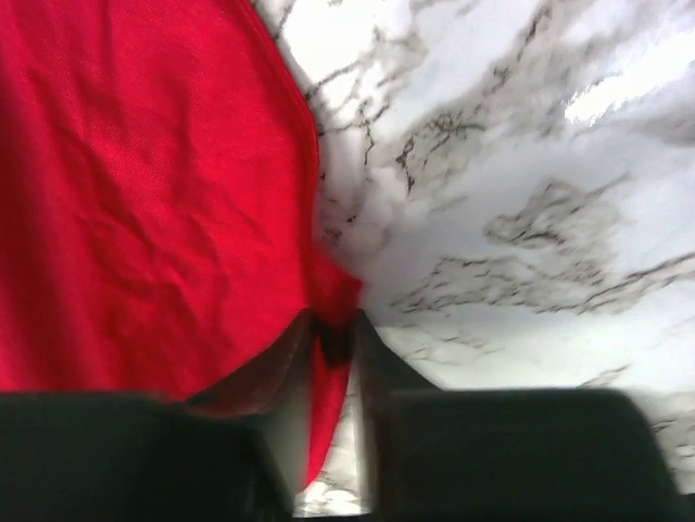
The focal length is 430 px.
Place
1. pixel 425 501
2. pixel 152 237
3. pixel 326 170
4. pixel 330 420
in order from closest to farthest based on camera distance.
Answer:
pixel 425 501, pixel 326 170, pixel 152 237, pixel 330 420

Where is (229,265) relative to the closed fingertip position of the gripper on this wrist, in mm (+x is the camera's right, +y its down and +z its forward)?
(-37, -19, 2)

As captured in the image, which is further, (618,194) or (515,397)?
(618,194)

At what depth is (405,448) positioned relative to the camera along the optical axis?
1.28 inches

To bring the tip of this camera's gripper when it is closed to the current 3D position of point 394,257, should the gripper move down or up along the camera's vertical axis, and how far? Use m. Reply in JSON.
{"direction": "up", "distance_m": 0.022}

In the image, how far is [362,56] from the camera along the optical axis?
10.5 cm

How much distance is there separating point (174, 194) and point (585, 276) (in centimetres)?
13.0

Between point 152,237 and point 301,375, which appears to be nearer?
point 301,375

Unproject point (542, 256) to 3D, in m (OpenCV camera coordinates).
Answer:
(0.054, -0.002, 0.120)

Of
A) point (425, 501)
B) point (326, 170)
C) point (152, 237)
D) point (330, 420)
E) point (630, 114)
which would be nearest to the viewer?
point (425, 501)

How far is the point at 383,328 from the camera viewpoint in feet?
0.498

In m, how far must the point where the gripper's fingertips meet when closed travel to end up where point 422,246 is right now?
0.042

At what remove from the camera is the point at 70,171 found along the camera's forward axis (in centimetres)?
14.7

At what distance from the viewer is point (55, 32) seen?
0.405 feet

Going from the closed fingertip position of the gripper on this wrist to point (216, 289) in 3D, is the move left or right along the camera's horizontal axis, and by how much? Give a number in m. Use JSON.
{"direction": "left", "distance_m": 0.043}

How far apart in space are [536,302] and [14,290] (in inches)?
7.94

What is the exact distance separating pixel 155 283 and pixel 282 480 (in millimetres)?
114

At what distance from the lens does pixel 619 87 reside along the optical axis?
0.093 meters

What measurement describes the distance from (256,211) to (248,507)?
0.093 m

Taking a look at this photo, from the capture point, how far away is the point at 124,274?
0.166 m

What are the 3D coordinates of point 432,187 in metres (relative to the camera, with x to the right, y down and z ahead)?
(0.023, -0.021, 0.118)

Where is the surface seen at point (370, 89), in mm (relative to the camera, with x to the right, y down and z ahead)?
(5, -44, 109)

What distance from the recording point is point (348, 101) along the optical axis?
0.369 feet

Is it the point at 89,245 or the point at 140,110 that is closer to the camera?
the point at 140,110

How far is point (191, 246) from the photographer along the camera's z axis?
0.493ft

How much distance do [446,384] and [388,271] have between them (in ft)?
0.171

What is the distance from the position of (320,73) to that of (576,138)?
2.57 inches
